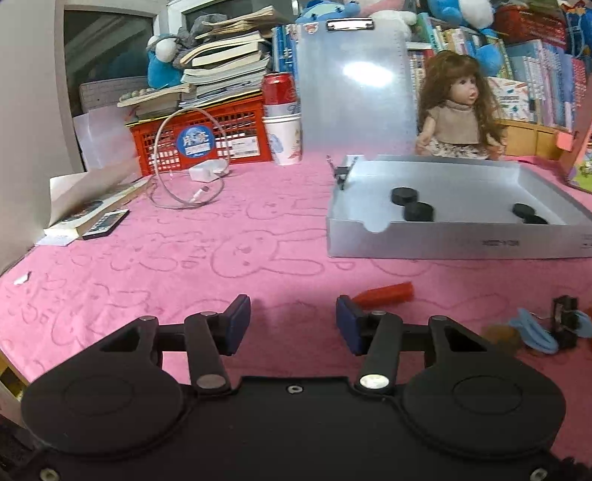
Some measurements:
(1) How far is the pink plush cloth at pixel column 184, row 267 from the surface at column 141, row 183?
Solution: 37.0 centimeters
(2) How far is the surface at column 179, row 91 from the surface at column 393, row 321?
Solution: 61.5 centimeters
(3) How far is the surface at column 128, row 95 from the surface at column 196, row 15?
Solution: 41.2 centimeters
